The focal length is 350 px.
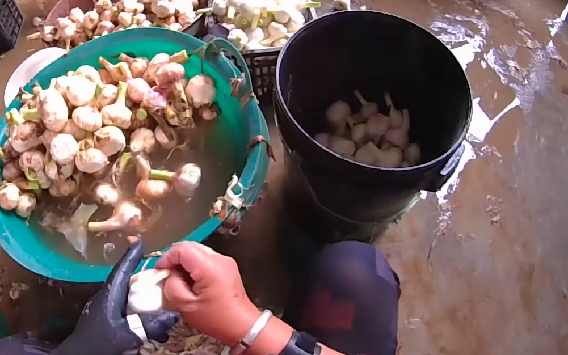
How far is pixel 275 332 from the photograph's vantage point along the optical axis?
1.054 feet

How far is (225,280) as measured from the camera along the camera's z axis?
31.4 cm

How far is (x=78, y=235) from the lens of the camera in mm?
528

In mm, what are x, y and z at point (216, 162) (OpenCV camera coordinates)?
(-122, -27, 621)

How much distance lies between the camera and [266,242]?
0.827m

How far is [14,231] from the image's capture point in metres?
0.468

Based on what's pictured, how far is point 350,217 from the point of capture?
610mm

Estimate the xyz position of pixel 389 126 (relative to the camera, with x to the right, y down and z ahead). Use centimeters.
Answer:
(24.2, -10.5, 75.8)

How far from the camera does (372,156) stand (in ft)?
2.471

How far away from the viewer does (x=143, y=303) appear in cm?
29.9

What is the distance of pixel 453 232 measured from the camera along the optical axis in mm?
850

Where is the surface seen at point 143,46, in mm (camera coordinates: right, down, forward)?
(-283, -271, 640)
